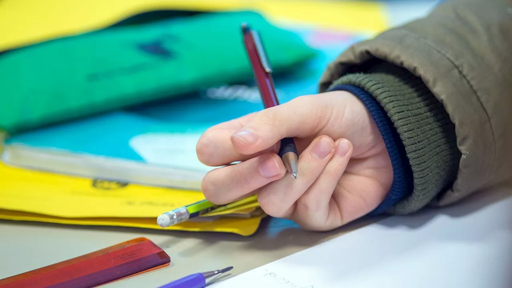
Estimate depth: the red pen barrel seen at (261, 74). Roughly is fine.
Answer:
It's 52 centimetres away.
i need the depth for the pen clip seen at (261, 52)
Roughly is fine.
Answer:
Estimated at 54 centimetres.
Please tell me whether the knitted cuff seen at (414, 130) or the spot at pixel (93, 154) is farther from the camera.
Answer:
The spot at pixel (93, 154) sits farther back.
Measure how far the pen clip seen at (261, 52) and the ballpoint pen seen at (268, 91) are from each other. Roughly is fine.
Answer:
About 5 centimetres.
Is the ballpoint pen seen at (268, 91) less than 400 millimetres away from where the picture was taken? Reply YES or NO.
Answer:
NO
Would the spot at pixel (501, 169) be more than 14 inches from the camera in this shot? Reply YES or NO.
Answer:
YES
